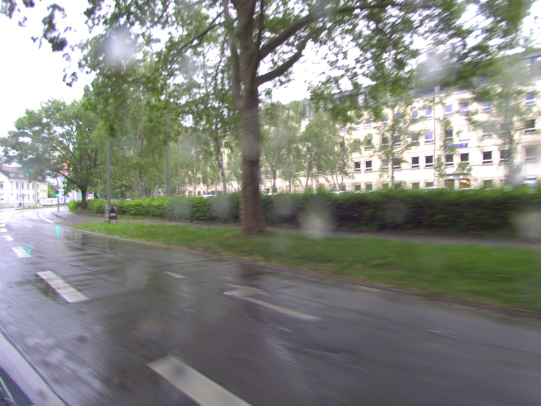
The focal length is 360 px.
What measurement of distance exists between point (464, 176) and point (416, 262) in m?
41.3

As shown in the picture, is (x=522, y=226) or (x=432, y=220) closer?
(x=522, y=226)

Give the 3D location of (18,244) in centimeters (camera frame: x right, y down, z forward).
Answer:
(-972, 156, 1437)

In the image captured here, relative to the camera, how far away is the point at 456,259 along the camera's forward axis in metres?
7.77

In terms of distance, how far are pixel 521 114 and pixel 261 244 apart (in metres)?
20.7

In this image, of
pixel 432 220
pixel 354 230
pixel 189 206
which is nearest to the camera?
pixel 432 220

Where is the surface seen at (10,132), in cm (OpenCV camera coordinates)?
(-2670, -711, 3811)

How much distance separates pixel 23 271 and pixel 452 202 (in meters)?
12.6

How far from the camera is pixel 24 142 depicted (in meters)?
40.2

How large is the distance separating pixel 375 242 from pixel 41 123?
38.3 m

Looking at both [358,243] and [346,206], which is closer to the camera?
[358,243]

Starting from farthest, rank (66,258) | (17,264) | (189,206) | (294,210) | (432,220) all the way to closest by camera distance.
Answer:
1. (189,206)
2. (294,210)
3. (432,220)
4. (66,258)
5. (17,264)

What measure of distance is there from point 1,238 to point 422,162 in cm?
5270

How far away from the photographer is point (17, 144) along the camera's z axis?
39.7 m

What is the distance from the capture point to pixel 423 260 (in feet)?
26.5

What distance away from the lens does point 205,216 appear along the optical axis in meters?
21.8

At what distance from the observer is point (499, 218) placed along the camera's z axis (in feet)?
38.4

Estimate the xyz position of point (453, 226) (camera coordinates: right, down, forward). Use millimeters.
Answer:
(6416, 789, 12370)

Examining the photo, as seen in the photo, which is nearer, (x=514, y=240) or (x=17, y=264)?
(x=17, y=264)

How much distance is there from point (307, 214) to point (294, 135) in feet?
65.9

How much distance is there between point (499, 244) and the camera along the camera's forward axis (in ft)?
33.2

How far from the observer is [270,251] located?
10.1 m

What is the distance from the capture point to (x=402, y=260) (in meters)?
8.17
